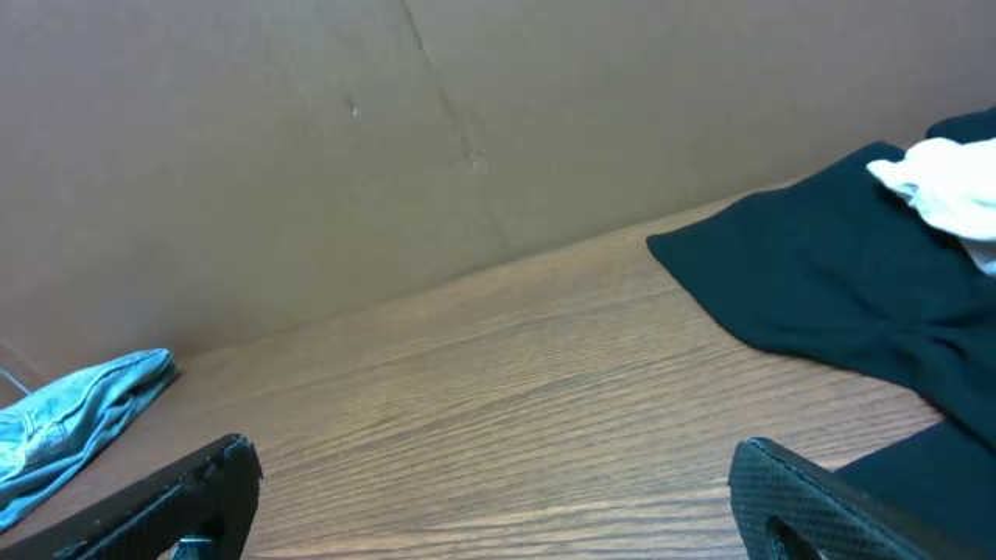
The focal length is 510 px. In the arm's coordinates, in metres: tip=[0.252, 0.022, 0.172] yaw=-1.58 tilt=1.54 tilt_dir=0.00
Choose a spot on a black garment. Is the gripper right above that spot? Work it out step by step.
Black garment: at (842, 287)
Going straight down, the gripper lands: below the picture
Error right in the picture ≈ 0.205 m
Error up in the picture ≈ 0.258 m
Picture right, in the arm's axes = (cos(yaw), sin(yaw)) = (cos(-1.58), sin(-1.58)) = (-0.009, -1.000)
Picture up, in the arm's axes = (-sin(yaw), cos(yaw)) = (1.000, -0.009)
Move = error right × picture right + error up × picture up = 0.205 × (-0.009, -1.000) + 0.258 × (1.000, -0.009) = (0.256, -0.207) m
New position = tip + move = (0.252, 0.022) + (0.256, -0.207) = (0.508, -0.185) m
Distance to move = √(0.256² + (-0.207)²) = 0.329 m
Lined up (within 0.02 m)? 0.329 ≥ 0.02, so no
